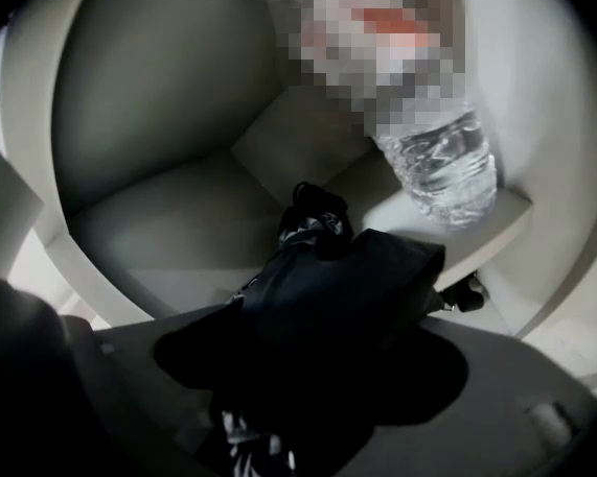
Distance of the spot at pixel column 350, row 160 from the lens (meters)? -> 0.334
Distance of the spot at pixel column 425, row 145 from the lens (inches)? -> 2.5
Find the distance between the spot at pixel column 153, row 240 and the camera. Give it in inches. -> 5.5
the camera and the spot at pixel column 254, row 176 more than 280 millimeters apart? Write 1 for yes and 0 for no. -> 1
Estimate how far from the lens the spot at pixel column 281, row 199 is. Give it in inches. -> 16.6
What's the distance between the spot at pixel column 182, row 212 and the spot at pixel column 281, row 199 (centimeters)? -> 27.0
